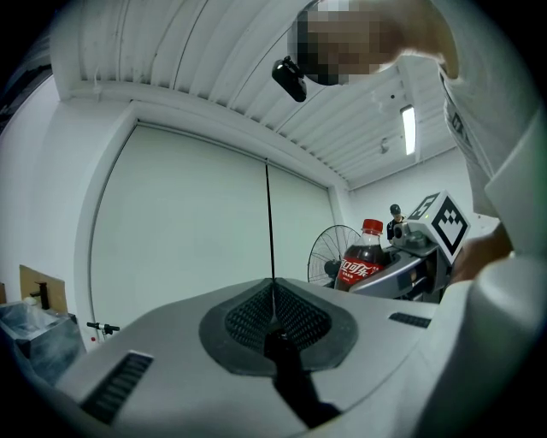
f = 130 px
### 2 m — is the spot at pixel 174,272 closer than that to the camera? Answer yes or no.
Yes

### What is the distance between the camera and the spot at pixel 358,192? Report lengths in m.
2.86 m

### Not the pixel distance, the real one: how far is the spot at pixel 331,168 from the spot at pixel 174,272? Report lengths in m.
2.96 m

